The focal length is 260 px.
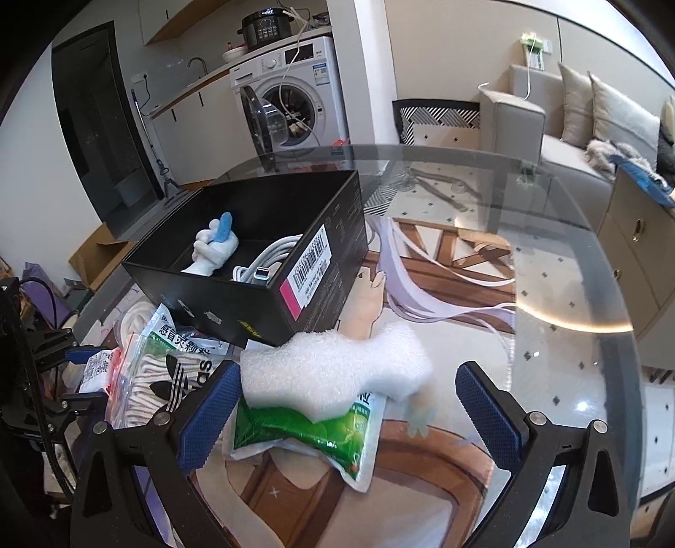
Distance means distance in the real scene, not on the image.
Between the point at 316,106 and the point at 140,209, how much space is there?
7.078 ft

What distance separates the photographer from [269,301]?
4.24 inches

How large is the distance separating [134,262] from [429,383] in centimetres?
24.7

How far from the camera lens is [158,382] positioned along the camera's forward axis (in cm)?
11.9

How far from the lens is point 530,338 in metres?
0.142

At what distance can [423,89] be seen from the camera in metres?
1.172

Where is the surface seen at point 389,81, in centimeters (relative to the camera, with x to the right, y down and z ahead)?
(22.1, -118.1, 108.5)

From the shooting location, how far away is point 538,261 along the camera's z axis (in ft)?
0.630

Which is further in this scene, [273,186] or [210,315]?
[273,186]

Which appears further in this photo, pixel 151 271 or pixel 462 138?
pixel 462 138

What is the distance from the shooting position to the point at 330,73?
84.6 centimetres

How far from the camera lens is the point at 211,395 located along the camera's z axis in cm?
7.9

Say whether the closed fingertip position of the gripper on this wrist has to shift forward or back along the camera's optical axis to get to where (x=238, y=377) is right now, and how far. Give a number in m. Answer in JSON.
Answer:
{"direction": "back", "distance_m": 0.027}

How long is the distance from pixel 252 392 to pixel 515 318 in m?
0.168

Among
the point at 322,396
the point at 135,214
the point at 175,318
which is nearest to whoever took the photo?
the point at 322,396

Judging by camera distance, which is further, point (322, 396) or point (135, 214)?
point (135, 214)

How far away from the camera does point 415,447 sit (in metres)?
0.113

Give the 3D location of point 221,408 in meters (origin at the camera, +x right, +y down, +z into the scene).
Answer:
(-0.050, 0.045, 0.084)

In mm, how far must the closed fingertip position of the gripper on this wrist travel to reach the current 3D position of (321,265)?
55

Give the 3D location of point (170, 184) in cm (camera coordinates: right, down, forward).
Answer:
(-166.0, -100.3, 182.5)

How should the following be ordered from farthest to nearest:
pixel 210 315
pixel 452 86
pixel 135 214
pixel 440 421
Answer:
pixel 135 214, pixel 452 86, pixel 210 315, pixel 440 421

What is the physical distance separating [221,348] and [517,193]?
0.410 meters

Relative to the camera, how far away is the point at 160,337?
0.157 m

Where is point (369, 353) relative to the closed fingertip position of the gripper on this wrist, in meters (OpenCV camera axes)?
(0.008, -0.009, -0.014)

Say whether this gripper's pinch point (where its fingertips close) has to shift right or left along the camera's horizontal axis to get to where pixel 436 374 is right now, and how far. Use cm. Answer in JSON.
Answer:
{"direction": "right", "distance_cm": 4.9}

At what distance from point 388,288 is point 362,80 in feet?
3.770

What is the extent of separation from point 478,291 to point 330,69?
1.201 m
